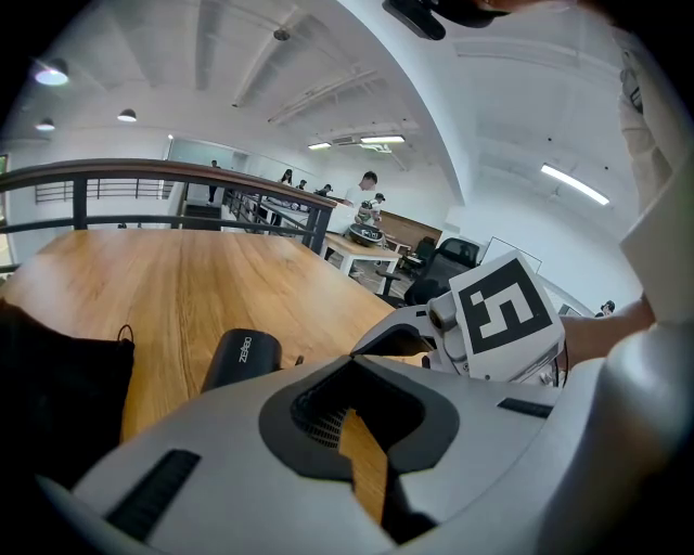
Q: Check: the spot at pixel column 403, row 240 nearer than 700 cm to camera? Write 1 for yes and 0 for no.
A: 1
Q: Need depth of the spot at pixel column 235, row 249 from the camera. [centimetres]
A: 44.6 cm
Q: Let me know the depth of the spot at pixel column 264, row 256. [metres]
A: 0.475 m
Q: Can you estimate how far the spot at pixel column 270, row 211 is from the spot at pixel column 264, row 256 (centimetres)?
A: 191.3 cm
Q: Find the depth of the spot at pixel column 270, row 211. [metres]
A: 2.023 m
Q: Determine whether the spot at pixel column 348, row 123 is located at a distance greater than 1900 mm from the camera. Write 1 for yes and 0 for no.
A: 1
